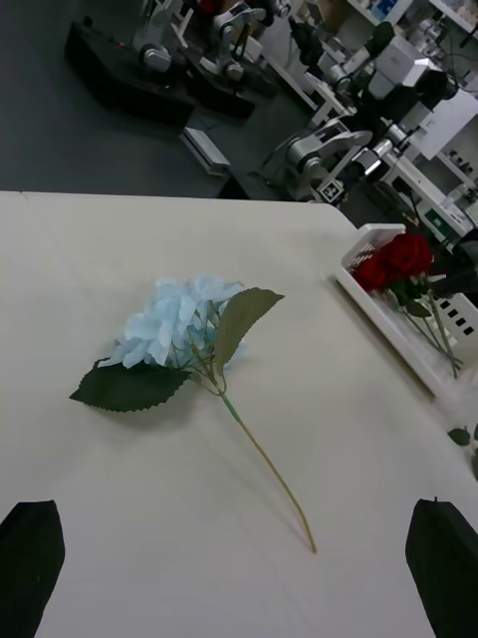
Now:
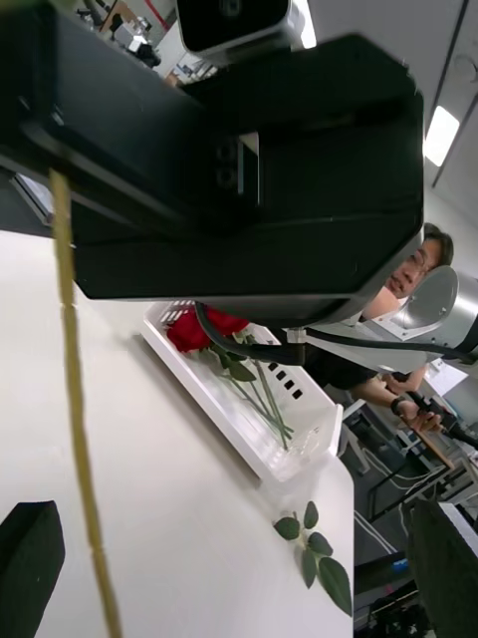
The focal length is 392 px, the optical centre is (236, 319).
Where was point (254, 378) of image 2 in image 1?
[428, 314]
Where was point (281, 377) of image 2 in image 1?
[452, 315]
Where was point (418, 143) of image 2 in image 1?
out of view
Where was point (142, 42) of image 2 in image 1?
out of view
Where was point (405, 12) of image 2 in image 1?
out of view
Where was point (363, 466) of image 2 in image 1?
out of view
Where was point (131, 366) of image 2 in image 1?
[331, 302]
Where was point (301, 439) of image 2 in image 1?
[470, 371]
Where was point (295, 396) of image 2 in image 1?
[466, 332]
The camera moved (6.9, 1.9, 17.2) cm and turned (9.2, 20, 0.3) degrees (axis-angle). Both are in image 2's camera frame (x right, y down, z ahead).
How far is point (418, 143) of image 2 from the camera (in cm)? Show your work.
Match in image 1: out of view, so can't triangulate
Depth ≈ 9.4 cm
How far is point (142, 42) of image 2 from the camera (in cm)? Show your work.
Match in image 1: out of view, so can't triangulate
Depth ≈ 309.1 cm
